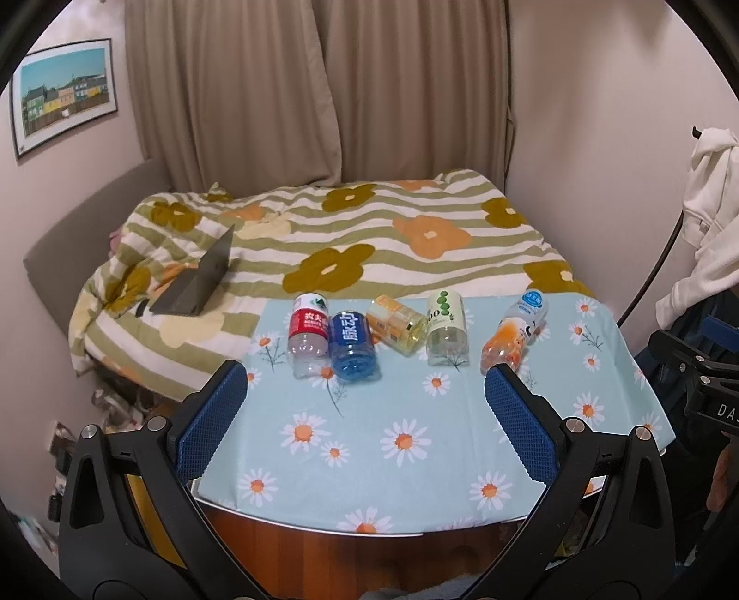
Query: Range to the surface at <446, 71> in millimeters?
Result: 1202
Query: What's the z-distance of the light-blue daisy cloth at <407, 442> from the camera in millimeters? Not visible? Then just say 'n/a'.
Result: 322
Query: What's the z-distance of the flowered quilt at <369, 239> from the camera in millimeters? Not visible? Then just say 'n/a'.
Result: 980
